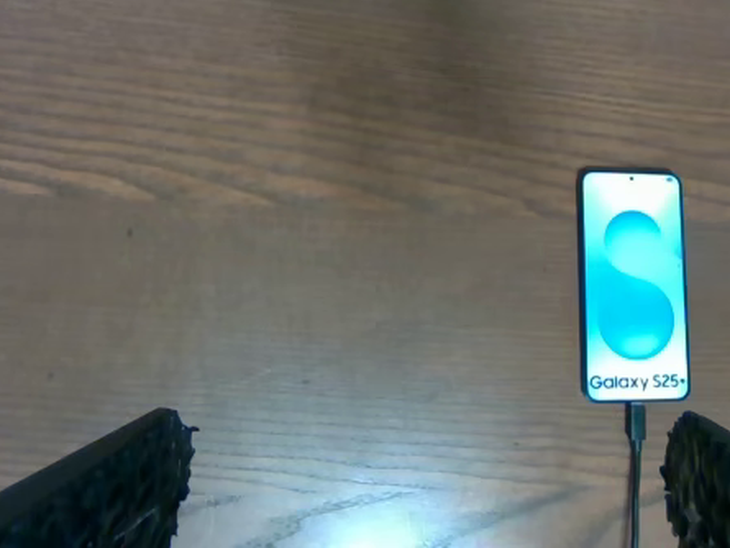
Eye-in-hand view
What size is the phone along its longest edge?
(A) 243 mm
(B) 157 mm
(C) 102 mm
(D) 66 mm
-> B
